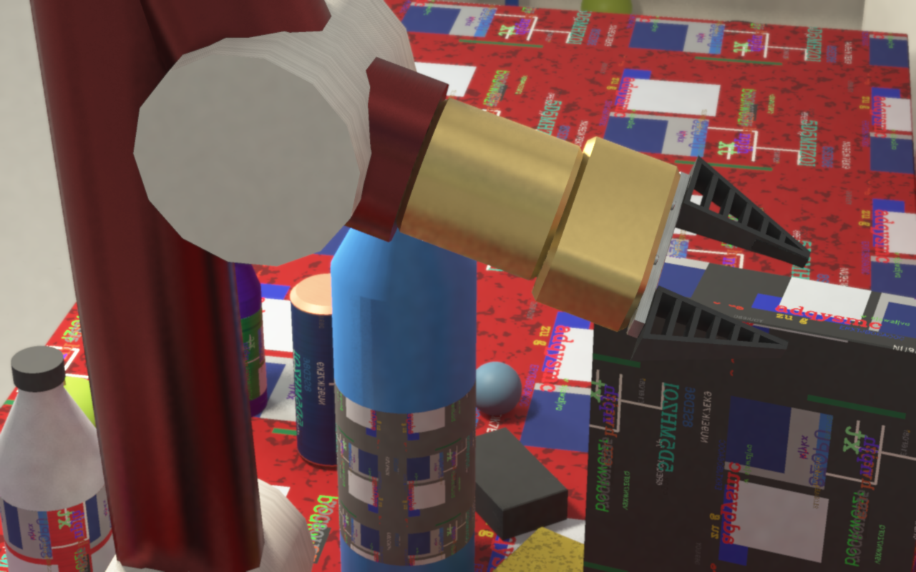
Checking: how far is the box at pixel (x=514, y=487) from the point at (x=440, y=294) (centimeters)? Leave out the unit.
23.4
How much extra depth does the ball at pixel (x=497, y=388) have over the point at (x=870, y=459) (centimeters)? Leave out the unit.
40.1
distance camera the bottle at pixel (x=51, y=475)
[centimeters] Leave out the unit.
110.5
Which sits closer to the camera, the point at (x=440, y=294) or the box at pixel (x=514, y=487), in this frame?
point at (x=440, y=294)
